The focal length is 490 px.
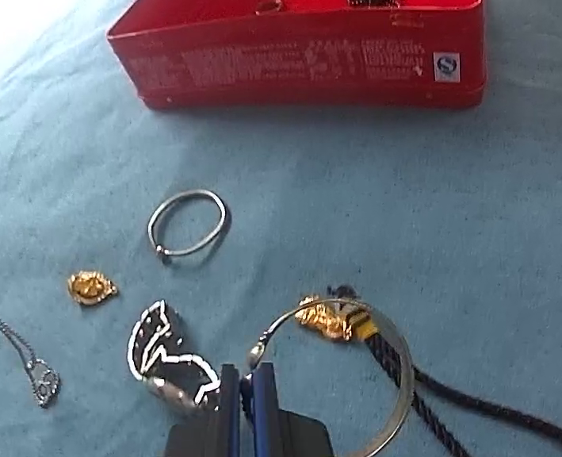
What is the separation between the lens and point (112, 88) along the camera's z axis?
0.399 metres

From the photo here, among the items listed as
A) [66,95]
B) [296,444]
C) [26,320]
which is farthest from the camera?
[66,95]

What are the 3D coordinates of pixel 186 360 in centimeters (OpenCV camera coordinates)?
(-4.2, 5.9, 20.9)

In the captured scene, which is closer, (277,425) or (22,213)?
(277,425)

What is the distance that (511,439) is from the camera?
16.9cm

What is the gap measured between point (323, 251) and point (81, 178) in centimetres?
19.7

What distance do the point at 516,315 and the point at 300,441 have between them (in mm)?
148

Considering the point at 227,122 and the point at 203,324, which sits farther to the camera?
the point at 227,122

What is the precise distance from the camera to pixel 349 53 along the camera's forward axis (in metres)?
0.272

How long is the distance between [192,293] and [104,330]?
0.055m

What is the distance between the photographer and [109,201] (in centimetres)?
31.1

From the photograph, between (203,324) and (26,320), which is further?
(26,320)

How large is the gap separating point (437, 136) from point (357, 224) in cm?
7.7

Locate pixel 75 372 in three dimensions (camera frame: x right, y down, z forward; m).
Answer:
(-0.111, 0.077, 0.239)

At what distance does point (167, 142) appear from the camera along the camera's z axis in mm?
331

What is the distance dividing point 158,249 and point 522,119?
228 millimetres

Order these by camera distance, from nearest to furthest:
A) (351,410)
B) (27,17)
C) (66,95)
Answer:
1. (351,410)
2. (66,95)
3. (27,17)

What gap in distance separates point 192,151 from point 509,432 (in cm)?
24.9

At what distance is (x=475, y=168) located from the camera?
0.250m

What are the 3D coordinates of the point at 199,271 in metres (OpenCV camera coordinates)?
(-0.044, 0.023, 0.258)

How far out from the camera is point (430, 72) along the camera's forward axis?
26.6cm

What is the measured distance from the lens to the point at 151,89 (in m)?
0.343

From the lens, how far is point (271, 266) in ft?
0.813
